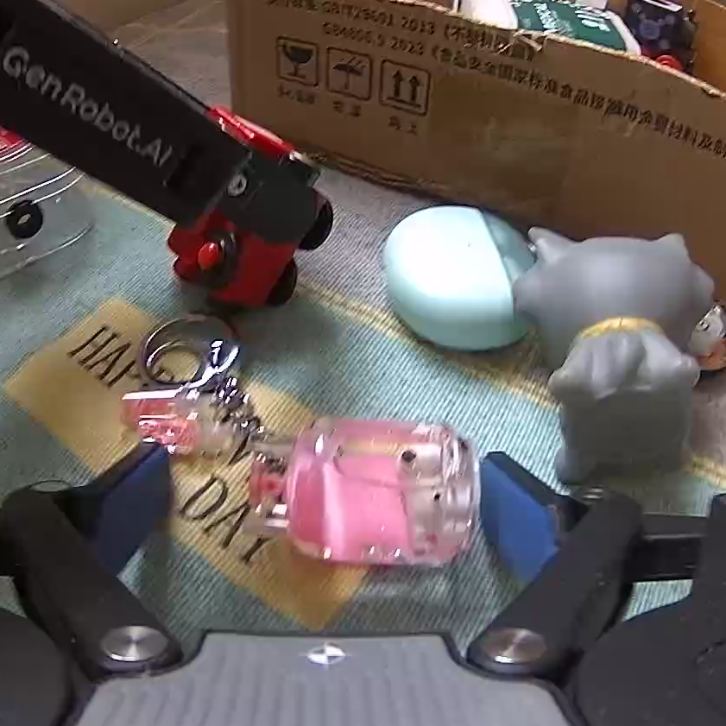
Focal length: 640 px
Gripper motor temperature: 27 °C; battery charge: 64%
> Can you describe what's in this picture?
A gripper is positioned around a clear and pink keychain on a green cloth, with a red toy, a mint-colored rounded case, a grey figurine and a cardboard box nearby.
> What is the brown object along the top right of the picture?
A cardboard box
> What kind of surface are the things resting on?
They are resting on a green woven cloth with a tan printed patch.
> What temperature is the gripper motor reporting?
The gripper motor is reporting 27 °C.
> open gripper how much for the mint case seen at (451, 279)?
40 mm
